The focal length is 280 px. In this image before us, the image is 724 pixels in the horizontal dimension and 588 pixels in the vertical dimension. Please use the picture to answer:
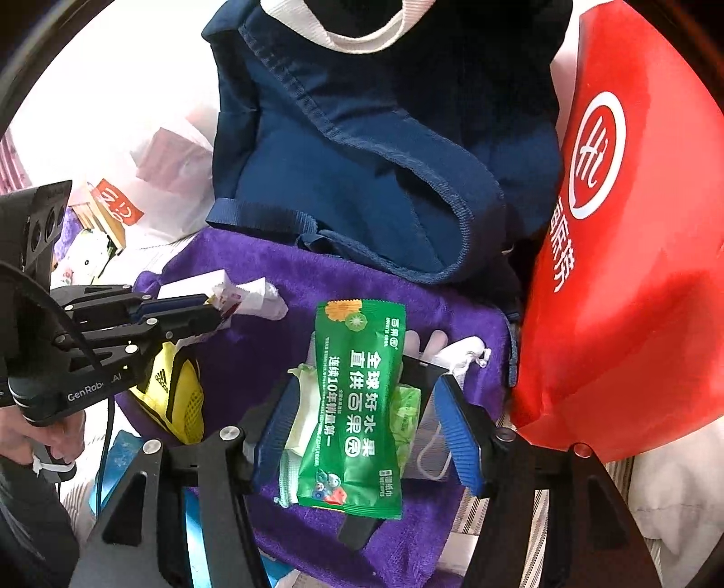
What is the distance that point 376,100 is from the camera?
0.518 feet

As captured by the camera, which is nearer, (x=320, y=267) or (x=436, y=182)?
(x=436, y=182)

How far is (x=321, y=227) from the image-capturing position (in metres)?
0.246

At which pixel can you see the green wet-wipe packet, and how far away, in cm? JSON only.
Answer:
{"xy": [357, 407], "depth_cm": 13.7}

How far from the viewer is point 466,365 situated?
16.6cm

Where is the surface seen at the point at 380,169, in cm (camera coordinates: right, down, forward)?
(1.2, -13.0, 24.0)

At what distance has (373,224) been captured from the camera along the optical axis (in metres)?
0.244

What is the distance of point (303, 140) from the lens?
24.9 centimetres

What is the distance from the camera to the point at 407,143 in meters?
0.146

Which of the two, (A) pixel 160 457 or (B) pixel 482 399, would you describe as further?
(B) pixel 482 399

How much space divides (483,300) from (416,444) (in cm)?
11.2

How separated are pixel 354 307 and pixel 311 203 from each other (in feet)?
0.480

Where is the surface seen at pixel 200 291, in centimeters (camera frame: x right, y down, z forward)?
(-15.2, -1.5, 22.1)

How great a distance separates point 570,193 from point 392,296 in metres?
0.154

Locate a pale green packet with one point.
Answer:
(301, 420)

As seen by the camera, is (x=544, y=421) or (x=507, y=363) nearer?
(x=544, y=421)

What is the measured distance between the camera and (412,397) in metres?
0.140

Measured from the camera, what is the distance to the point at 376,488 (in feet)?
0.384

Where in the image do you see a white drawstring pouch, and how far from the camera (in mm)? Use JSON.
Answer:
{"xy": [466, 357], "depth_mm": 169}

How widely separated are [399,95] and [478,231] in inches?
4.87
